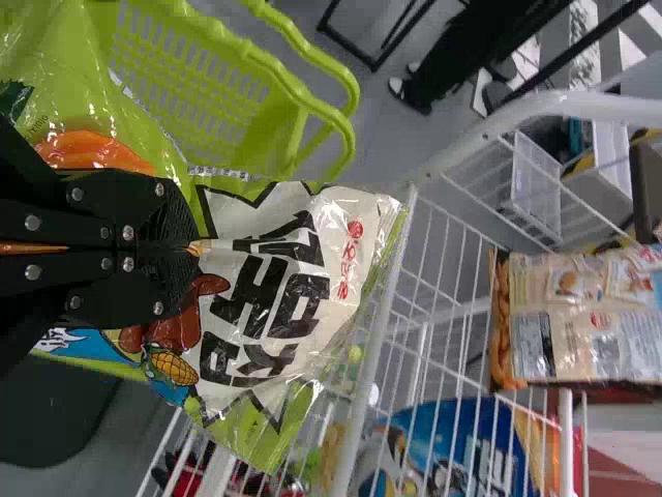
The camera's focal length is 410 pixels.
In this picture, how far from the camera is the point at (540, 362), in centimetres? Answer: 37.1 centimeters.
Can you tell how far the point at (594, 311) is from the camera, in centimetres? Answer: 37.2 centimeters.
Give the depth of the point at (609, 194) relative to the camera. I need it in centimetres. Answer: 181.6 centimeters.
Report the depth value at the point at (377, 104). I need it in centimetres. Answer: 196.1 centimeters.
Between the point at (547, 347) and the point at (478, 83), which is nearer the lens? Answer: The point at (547, 347).
Tell me if the point at (421, 434) is beyond 60 centimeters from the camera. Answer yes or no. Answer: No.
Using depth, how far is the point at (609, 194) from the point at (540, 362), in centimetres? Answer: 181.5 centimeters.
Estimate how far the point at (594, 311) lies from the point at (377, 104) in the physical scene. I need it in centimetres. Answer: 175.5 centimeters.
